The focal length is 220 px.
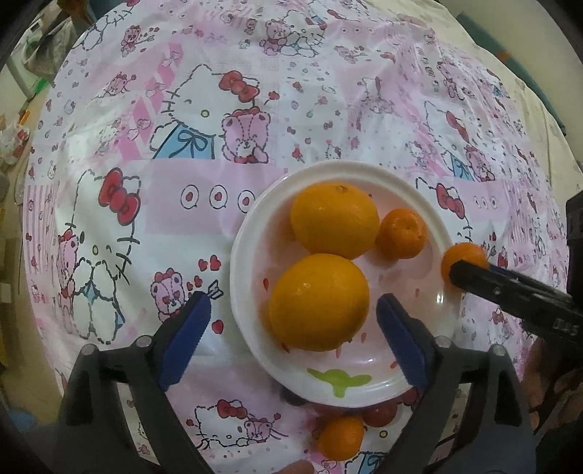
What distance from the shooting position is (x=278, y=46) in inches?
8.80

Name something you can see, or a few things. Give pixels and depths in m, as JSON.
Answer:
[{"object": "round white plate", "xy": [248, 233], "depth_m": 0.152}]

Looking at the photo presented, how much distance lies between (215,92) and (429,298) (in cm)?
28.8

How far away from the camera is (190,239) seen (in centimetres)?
14.7

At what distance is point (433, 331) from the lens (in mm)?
155

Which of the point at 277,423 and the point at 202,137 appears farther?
the point at 202,137

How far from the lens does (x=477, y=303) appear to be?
191 mm

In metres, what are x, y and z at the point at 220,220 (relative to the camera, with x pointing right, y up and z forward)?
(-0.052, 0.010, 0.157)

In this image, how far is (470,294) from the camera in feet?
0.620

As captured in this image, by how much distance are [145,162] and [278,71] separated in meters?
0.174

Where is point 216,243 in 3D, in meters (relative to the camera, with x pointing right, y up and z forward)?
(-0.054, -0.007, 0.153)

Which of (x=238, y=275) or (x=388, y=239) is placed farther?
(x=388, y=239)

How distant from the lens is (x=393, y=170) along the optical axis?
20.8 centimetres

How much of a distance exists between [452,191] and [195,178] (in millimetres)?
268

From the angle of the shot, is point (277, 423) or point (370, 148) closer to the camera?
point (277, 423)

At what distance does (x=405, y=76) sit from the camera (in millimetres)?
265

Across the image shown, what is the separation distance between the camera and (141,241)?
0.134 metres

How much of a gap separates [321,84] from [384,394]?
0.298 metres
